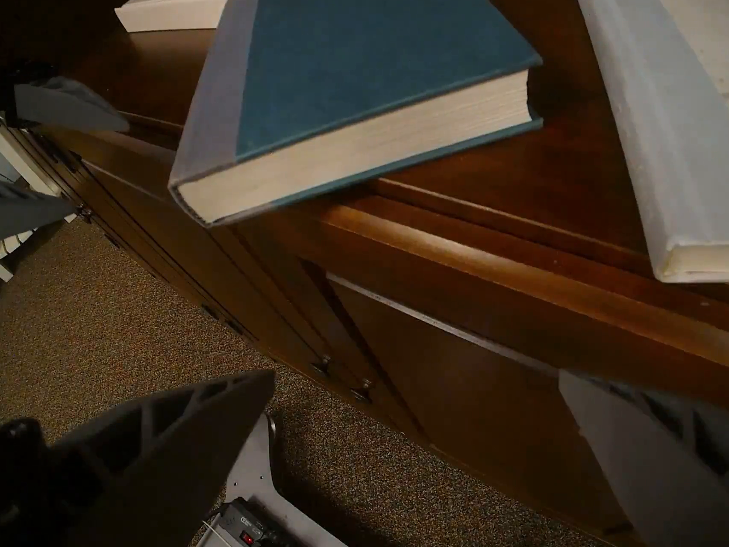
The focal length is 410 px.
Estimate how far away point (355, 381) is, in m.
0.502
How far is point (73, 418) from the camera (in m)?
1.024
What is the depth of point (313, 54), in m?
0.201
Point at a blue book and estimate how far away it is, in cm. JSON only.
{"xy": [365, 65], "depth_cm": 18.3}
